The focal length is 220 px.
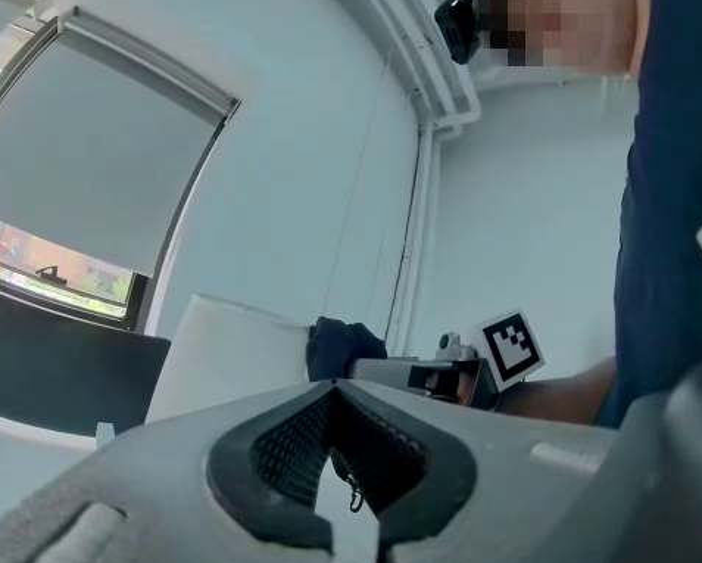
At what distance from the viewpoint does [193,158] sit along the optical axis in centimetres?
53.6

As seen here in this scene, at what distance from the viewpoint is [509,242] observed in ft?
3.973

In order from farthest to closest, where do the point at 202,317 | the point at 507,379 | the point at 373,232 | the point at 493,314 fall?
the point at 493,314
the point at 373,232
the point at 507,379
the point at 202,317

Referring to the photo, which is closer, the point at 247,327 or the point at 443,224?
the point at 247,327

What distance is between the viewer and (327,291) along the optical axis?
833 millimetres

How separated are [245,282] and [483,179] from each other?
1.661m

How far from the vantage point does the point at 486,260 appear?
1267mm

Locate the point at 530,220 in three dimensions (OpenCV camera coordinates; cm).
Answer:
(113.9, -37.7, 116.8)

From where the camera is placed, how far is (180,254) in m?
0.417

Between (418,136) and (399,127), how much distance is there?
13.63 inches

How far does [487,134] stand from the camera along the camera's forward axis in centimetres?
143.0

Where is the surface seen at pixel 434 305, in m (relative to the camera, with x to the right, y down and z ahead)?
(0.531, 0.155, 1.360)

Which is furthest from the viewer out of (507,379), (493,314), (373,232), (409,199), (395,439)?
(409,199)

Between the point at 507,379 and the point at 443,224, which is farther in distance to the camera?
the point at 443,224

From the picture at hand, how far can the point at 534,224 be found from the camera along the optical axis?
115.0 cm

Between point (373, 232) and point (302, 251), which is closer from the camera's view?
point (302, 251)

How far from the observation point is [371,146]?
99.5 cm

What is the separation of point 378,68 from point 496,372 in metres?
1.609

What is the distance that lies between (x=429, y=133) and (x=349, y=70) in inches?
33.23

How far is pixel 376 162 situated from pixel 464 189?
80.7 centimetres

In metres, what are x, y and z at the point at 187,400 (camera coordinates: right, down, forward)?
(-0.120, 0.089, 0.131)

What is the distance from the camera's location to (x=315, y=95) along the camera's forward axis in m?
0.690

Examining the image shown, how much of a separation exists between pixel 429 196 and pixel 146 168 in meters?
1.531
